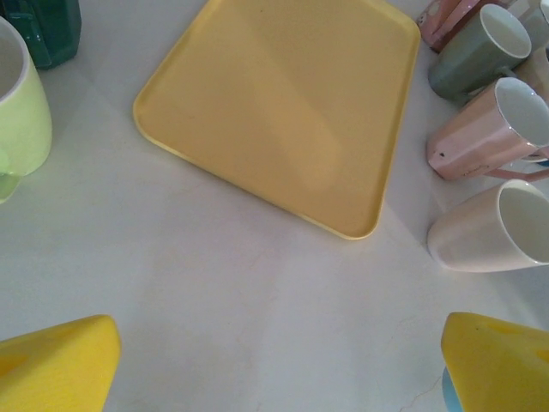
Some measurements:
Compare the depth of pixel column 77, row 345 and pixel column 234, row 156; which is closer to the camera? pixel column 77, row 345
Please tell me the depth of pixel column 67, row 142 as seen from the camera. 0.290 meters
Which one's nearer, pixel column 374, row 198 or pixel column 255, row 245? pixel column 255, row 245
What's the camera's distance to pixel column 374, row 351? 0.319 meters
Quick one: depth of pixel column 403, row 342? 0.333 meters
